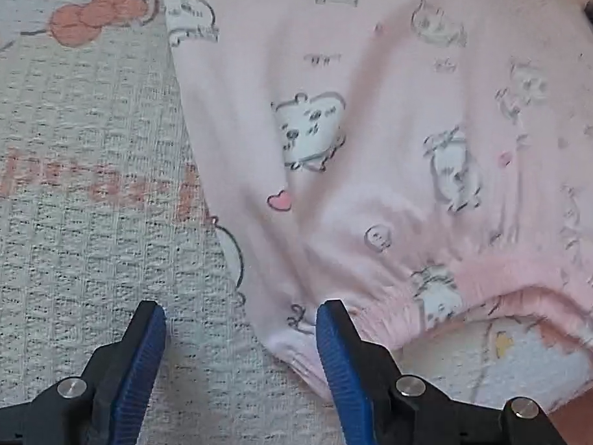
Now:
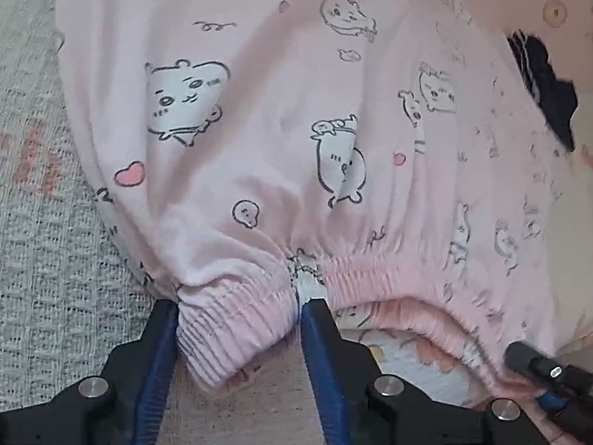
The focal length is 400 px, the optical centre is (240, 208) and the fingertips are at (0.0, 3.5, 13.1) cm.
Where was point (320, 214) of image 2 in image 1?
[444, 224]
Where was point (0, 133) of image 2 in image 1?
[158, 180]
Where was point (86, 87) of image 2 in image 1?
[225, 132]
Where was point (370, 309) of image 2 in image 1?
[496, 301]
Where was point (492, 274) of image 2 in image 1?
out of view
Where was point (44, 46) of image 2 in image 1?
[180, 98]
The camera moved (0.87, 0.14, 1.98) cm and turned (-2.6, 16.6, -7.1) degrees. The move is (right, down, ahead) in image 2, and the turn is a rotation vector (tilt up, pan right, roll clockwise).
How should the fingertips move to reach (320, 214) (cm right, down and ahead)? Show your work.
In image 1: (444, 224)
Lens distortion: too large to triangulate
Depth by eye ≈ 14.1 cm
Right of the camera = (x - centre x) × depth / focal length = (320 - 240) × 14.1 / 400 = 2.8 cm
Down from the camera = (y - centre y) × depth / focal length = (214 - 208) × 14.1 / 400 = 0.2 cm
From the fingertips = (right, down, depth) - fingertips = (2.8, 0.2, 14.1) - (0.0, 3.5, 13.1) = (2.8, -3.3, 1.0) cm
Between the fingers? no
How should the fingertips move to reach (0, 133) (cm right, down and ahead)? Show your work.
In image 1: (158, 180)
Lens distortion: too large to triangulate
Depth by eye ≈ 11.1 cm
Right of the camera ≈ -7.7 cm
Down from the camera ≈ -2.4 cm
From the fingertips = (right, down, depth) - fingertips = (-7.7, -2.4, 11.1) - (0.0, 3.5, 13.1) = (-7.7, -5.9, -2.0) cm
Between the fingers? no
